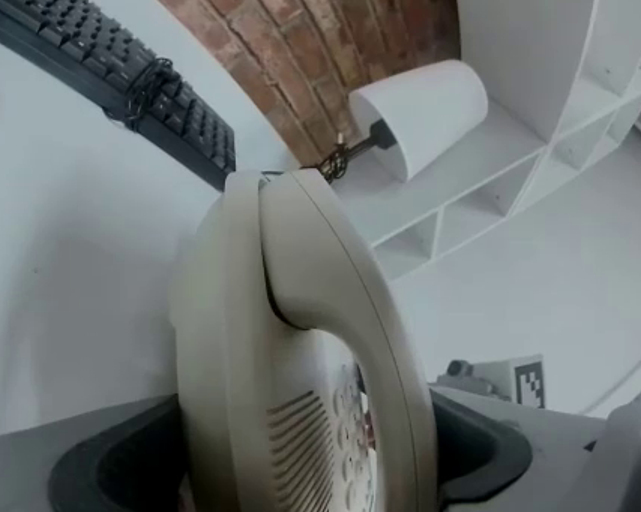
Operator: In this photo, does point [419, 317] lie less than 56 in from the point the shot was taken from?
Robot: yes
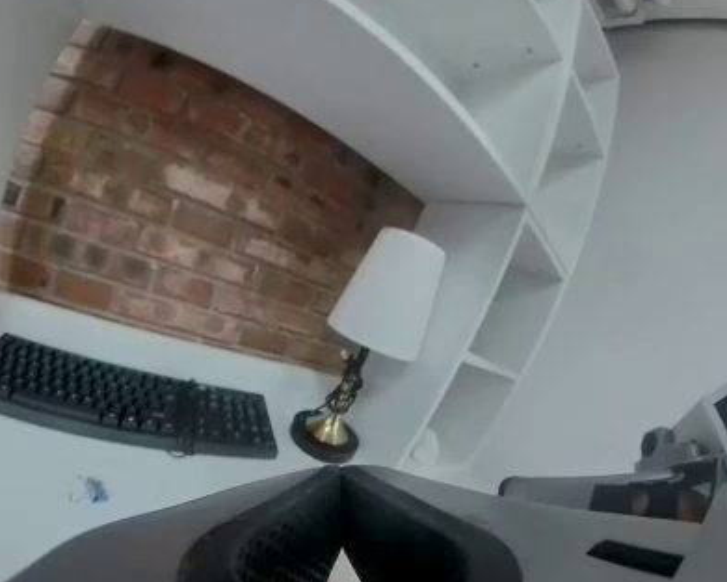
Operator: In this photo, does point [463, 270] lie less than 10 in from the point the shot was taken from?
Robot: no
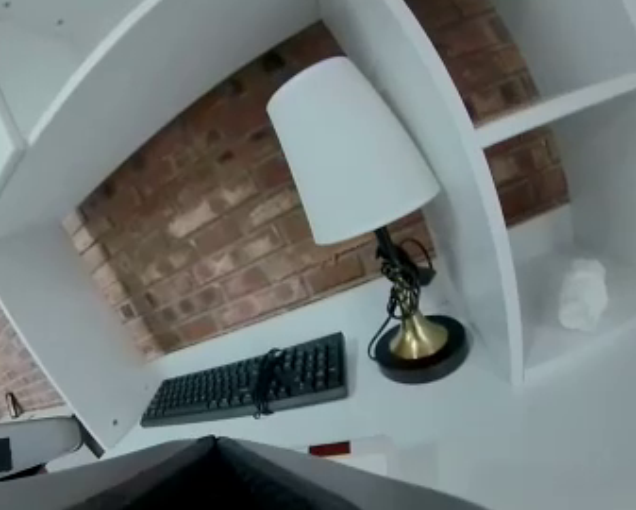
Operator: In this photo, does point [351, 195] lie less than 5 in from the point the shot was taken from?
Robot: no
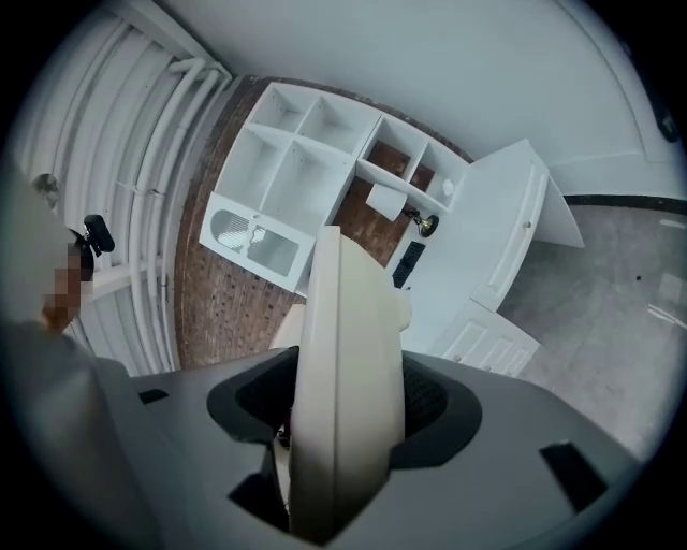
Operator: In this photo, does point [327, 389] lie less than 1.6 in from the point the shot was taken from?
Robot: no
